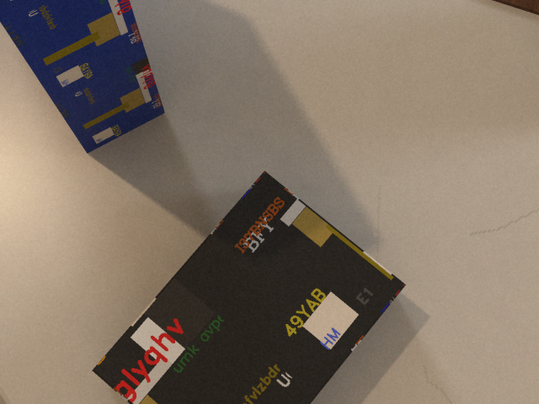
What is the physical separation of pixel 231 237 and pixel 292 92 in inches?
2.80

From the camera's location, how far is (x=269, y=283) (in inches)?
12.46

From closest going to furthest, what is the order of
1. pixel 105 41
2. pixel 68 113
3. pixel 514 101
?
pixel 105 41, pixel 68 113, pixel 514 101

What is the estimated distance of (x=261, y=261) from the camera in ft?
1.04

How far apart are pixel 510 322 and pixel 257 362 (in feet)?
0.32

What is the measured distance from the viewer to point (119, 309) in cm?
34.0

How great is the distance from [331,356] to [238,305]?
0.04 meters

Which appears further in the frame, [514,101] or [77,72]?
[514,101]

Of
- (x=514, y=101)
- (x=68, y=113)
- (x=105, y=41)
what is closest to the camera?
(x=105, y=41)

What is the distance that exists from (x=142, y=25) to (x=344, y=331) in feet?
0.48

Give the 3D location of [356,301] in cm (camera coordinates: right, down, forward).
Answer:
(3.0, 3.4, 31.5)

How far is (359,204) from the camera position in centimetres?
35.0

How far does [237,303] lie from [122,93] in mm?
82

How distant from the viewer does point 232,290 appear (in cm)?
31.6

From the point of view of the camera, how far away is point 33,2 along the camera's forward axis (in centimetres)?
23.5

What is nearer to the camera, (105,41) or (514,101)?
(105,41)

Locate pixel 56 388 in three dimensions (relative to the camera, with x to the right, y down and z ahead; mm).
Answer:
(-76, 67, 333)

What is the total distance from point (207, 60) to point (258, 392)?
13.2 cm

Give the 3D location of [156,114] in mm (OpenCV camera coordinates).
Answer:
(-43, -33, 353)

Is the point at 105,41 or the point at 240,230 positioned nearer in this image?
the point at 105,41

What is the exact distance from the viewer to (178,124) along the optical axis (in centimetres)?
35.6

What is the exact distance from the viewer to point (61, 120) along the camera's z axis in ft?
1.17

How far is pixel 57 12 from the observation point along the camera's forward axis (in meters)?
0.25
